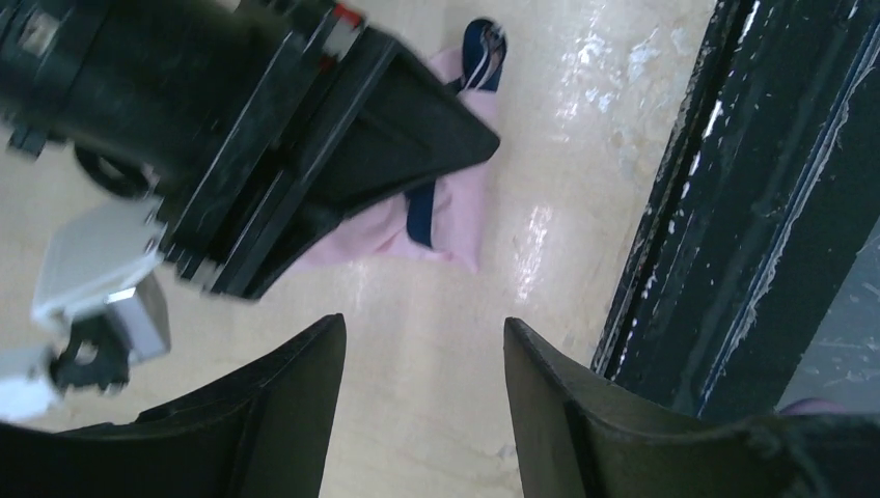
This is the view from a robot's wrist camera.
Operator: Fingertips: closer than 0.053 meters to the pink fabric near column 370, row 233? Yes or no?
Robot: No
